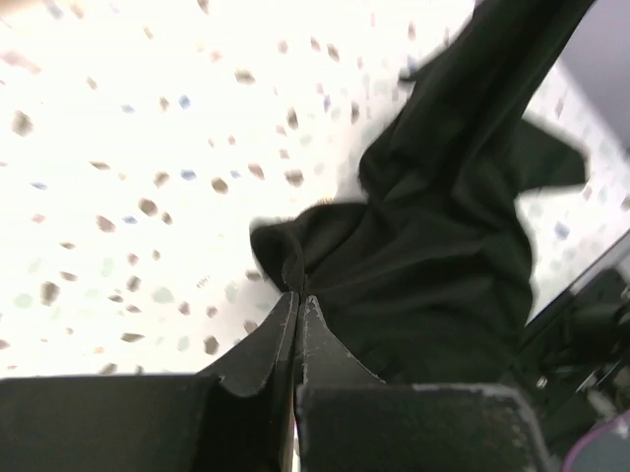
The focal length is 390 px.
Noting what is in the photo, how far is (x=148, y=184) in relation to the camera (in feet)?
1.214

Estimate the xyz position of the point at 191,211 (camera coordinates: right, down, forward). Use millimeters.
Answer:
(-127, -27, 374)

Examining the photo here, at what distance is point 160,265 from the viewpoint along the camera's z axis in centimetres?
35.6

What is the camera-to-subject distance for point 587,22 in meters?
0.524

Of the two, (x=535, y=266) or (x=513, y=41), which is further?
(x=535, y=266)

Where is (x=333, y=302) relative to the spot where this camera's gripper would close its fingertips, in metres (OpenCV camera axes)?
(0.019, 0.036, 0.218)

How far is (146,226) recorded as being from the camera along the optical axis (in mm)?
361

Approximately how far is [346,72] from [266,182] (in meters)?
0.172

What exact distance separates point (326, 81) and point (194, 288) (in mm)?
274

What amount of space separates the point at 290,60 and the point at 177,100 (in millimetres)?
136

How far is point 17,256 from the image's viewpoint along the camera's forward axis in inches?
13.02

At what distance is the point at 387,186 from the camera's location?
40.5 cm

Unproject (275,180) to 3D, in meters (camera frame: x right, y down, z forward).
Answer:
(-0.048, -0.061, 0.401)

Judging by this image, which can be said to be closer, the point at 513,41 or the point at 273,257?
the point at 513,41

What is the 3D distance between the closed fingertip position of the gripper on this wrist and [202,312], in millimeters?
235

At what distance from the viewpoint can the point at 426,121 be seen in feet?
1.137

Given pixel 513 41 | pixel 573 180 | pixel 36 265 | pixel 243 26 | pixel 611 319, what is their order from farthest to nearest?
pixel 573 180
pixel 243 26
pixel 611 319
pixel 36 265
pixel 513 41

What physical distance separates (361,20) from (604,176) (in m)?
0.381

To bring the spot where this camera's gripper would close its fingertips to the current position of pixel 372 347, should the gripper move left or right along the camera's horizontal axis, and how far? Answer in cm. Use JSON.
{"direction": "right", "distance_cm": 5.8}

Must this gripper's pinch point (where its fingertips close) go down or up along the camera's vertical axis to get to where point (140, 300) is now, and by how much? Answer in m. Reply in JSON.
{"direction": "down", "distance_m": 0.031}

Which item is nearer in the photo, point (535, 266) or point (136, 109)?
point (136, 109)

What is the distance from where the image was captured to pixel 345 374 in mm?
76

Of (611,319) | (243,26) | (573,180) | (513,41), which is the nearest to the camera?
(513,41)

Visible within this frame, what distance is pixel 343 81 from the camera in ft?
1.467

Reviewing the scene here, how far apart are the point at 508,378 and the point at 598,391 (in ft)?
0.350

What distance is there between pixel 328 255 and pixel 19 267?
0.276 meters

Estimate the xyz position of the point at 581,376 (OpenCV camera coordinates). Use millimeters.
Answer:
(284, 150, 415)
